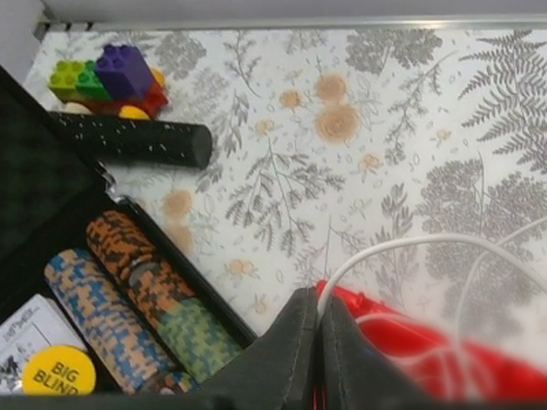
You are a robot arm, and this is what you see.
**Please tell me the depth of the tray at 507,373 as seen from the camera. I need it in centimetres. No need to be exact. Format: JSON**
{"result_cm": 28}

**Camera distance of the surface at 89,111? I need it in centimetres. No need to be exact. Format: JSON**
{"result_cm": 55}

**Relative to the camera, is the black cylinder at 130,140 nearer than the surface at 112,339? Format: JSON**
{"result": false}

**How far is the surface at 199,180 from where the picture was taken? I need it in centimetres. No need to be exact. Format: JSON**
{"result_cm": 50}

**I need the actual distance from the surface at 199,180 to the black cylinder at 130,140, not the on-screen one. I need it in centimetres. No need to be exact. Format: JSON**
{"result_cm": 7}

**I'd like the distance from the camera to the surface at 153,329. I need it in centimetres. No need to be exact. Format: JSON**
{"result_cm": 41}

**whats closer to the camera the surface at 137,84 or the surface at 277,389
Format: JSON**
{"result": "surface at 277,389"}

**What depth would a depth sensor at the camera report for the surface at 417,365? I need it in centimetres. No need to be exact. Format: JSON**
{"result_cm": 31}

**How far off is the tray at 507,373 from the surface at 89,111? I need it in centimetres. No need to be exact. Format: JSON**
{"result_cm": 45}

